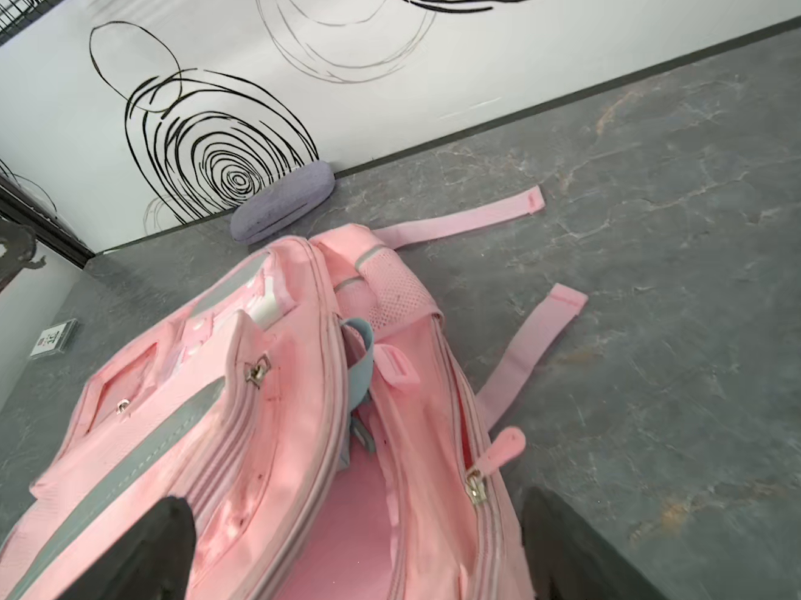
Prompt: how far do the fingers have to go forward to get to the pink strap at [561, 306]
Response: Around 21.2 centimetres.

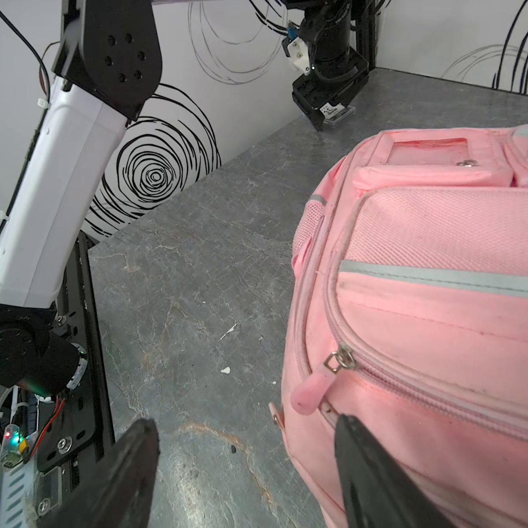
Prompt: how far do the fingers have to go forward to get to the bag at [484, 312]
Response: Around 4.9 centimetres.

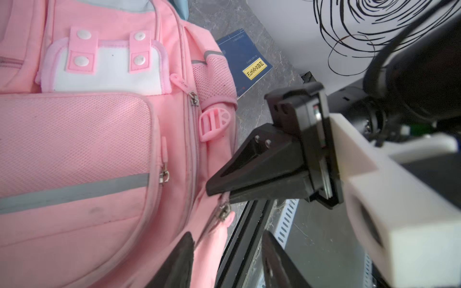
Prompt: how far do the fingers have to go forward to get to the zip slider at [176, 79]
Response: Around 14.4 centimetres.

